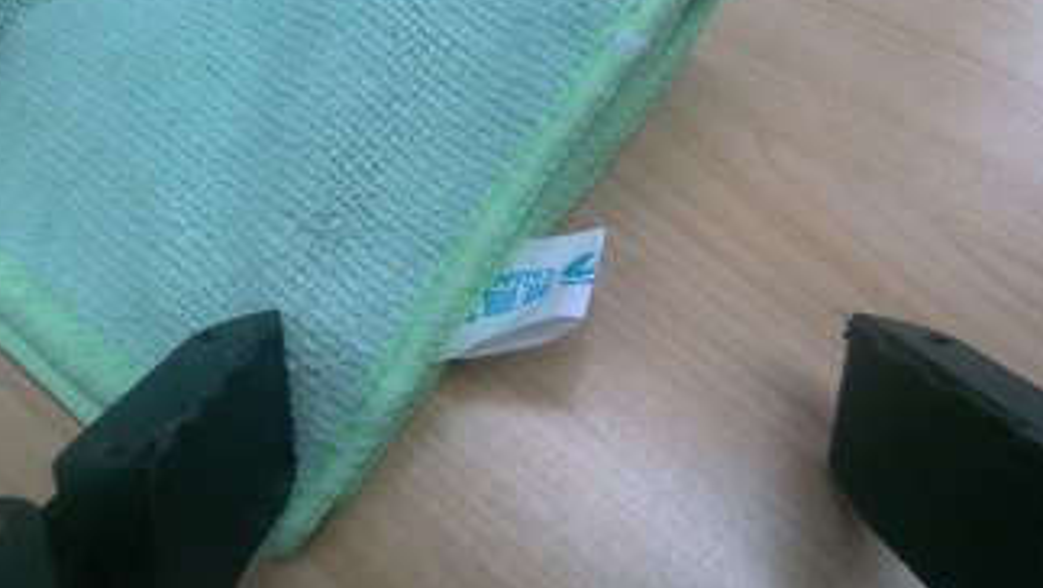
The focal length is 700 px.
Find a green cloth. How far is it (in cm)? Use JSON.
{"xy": [279, 117], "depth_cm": 10.1}
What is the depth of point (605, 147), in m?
0.099
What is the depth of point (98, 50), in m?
0.117
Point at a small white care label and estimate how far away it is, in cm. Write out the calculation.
Pixel: (531, 308)
Endpoints: (479, 357), (606, 229)
Size in the image = √((606 - 479)² + (357 - 229)²) = 180 px
Real size ≈ 2.3 cm
Depth = focal length · real size / size in the image = 700 · 2.3 / 180 = 8.9 cm
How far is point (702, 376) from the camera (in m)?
0.108
